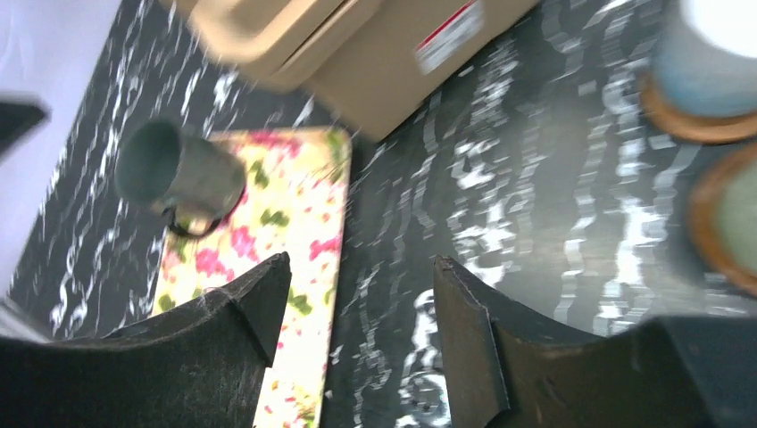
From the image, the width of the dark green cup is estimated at 7.8 cm.
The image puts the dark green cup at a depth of 33.1 cm.
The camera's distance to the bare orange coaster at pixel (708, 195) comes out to 26.0 cm.
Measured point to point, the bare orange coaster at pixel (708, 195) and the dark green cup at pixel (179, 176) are 40.2 cm apart.
